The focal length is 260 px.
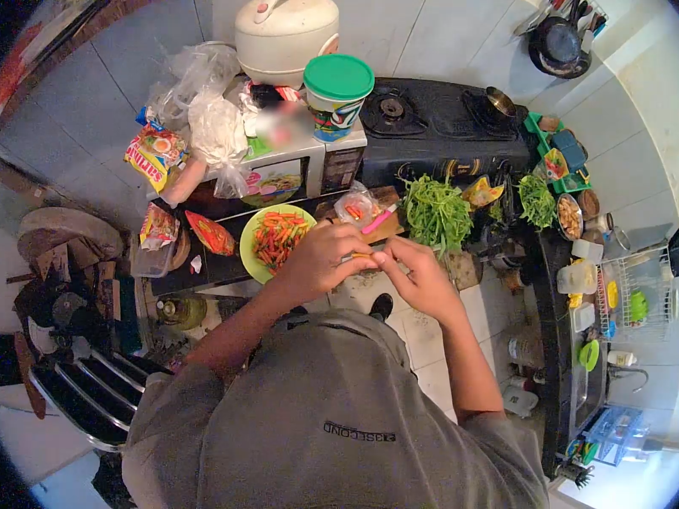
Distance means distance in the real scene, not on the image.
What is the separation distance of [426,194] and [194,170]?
563 mm

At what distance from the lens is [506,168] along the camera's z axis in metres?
0.777

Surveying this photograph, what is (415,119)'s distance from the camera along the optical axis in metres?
0.711

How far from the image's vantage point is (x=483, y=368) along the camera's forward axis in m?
0.336

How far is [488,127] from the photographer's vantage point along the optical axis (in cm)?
74.5

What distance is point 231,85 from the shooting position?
481mm

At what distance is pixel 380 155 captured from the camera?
713 mm

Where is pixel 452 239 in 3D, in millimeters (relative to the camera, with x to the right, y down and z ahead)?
(322, -43, 696)

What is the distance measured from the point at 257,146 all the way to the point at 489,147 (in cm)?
75.9

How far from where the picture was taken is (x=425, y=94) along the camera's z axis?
28.37 inches

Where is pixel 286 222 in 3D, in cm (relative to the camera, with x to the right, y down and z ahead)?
(-14.1, -8.5, 67.7)

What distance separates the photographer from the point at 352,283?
148.9 cm

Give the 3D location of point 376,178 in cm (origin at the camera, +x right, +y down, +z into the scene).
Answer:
(10.4, -21.7, 72.1)

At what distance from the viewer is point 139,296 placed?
1.286m

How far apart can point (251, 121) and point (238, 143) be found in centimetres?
7.3
